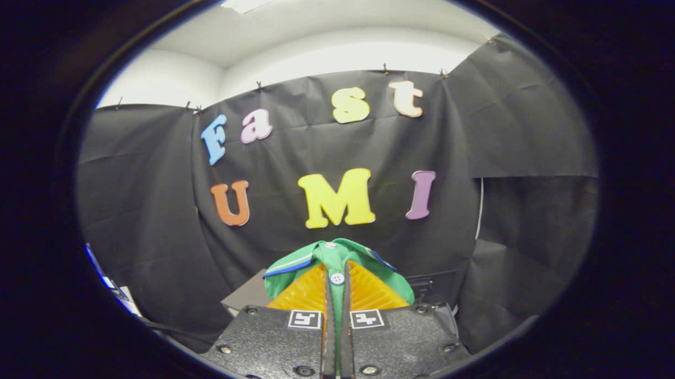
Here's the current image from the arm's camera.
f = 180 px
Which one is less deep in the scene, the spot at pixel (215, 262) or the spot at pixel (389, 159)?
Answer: the spot at pixel (389, 159)
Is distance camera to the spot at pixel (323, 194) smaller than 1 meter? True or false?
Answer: true
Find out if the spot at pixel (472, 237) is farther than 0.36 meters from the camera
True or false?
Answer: true
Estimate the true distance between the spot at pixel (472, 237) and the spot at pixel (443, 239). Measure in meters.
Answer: 0.182 meters
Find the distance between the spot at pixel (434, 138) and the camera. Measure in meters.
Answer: 0.782 meters
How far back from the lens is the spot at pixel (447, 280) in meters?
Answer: 0.801 meters
